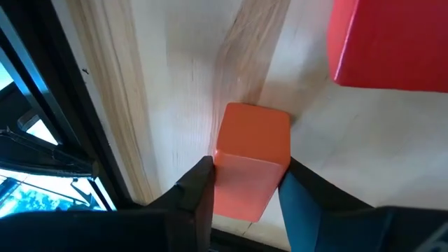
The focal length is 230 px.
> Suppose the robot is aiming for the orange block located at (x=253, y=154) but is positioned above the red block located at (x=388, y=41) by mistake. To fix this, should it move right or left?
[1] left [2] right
1
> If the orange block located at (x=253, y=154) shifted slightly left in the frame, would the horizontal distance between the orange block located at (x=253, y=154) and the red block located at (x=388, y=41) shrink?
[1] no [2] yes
1
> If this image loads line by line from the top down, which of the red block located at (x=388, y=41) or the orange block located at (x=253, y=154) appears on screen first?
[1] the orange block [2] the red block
2
